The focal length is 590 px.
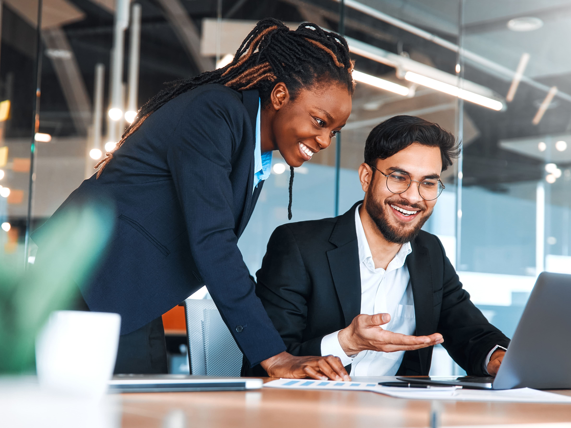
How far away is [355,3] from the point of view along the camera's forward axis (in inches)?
158

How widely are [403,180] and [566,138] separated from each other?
10.1 feet

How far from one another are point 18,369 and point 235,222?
0.56 meters

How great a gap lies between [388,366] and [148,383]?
102 centimetres

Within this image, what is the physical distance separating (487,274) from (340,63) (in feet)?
10.6

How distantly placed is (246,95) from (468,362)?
3.23 ft

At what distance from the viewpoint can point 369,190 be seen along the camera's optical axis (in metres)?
2.00

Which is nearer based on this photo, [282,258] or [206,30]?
[282,258]

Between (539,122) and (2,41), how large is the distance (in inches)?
166

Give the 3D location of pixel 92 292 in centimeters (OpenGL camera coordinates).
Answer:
(-40, -16, -124)

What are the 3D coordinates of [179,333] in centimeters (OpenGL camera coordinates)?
(-64, -73, -359)

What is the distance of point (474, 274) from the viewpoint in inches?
168

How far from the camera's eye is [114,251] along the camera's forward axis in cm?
125

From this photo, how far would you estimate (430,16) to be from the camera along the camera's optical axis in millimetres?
4329

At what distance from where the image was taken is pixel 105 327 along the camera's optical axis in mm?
646

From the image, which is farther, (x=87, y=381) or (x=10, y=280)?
(x=10, y=280)

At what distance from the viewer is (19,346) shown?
1.23 meters

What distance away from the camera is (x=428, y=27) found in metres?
4.29

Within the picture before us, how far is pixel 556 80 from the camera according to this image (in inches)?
178

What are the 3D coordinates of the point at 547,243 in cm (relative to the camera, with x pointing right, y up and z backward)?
(194, -22, -438)

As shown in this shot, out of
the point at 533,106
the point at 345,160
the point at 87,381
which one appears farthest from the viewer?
the point at 533,106

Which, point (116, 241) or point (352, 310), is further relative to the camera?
point (352, 310)

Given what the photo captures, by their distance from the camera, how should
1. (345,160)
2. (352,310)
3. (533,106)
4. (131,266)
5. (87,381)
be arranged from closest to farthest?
1. (87,381)
2. (131,266)
3. (352,310)
4. (345,160)
5. (533,106)
